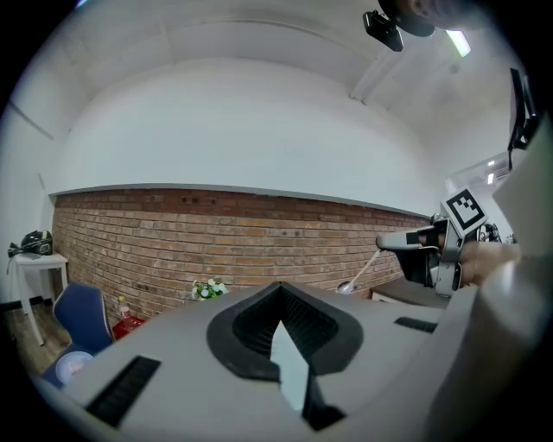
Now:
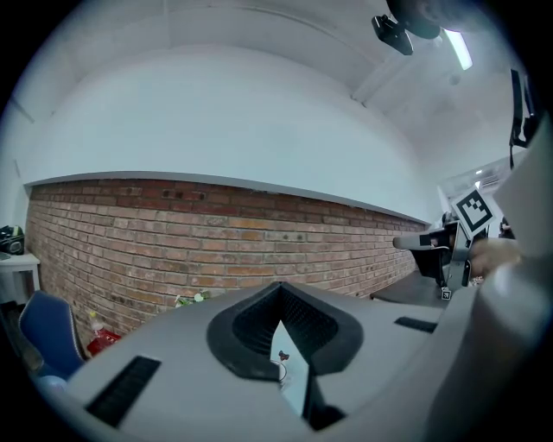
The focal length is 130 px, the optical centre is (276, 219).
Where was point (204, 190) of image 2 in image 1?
[215, 196]
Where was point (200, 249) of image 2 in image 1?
[213, 244]
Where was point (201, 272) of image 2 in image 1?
[214, 262]
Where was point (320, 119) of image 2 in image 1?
[315, 124]
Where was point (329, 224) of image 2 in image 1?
[326, 222]
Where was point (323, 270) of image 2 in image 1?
[320, 263]
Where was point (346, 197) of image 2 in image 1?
[339, 196]
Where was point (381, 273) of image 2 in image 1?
[381, 268]
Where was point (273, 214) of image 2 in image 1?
[273, 214]
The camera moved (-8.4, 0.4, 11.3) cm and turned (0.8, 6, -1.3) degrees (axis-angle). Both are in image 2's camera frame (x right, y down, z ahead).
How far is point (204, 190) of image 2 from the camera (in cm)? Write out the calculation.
Same point in image 1: (215, 196)
Lens distortion: too large to triangulate
Depth by eye ≈ 59.2 cm
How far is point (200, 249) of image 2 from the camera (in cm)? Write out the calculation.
Same point in image 1: (213, 244)
Lens distortion: too large to triangulate
Depth by eye ≈ 54.7 cm
